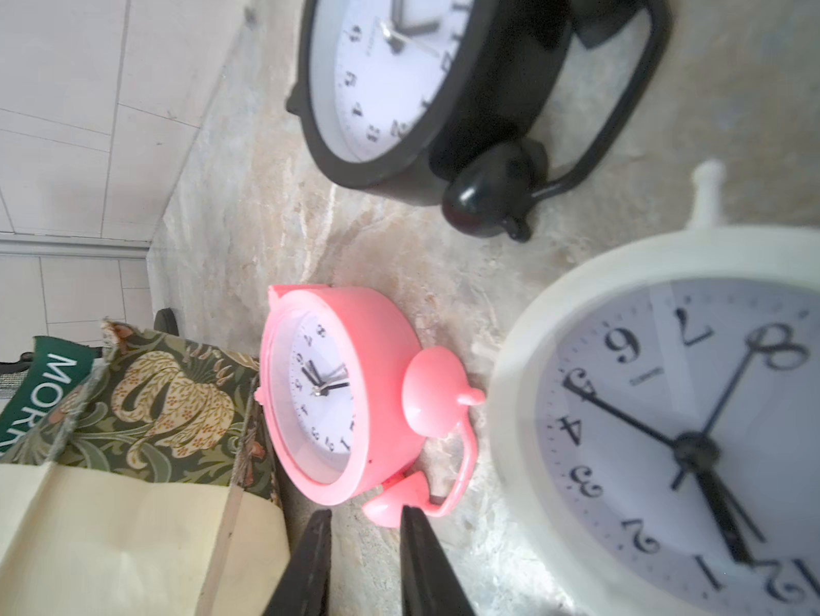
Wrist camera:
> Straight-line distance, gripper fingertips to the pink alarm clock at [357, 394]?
Approximately 5.3 centimeters.
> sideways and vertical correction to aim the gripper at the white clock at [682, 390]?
Go 6.8 centimeters to the right and 4.2 centimeters up.
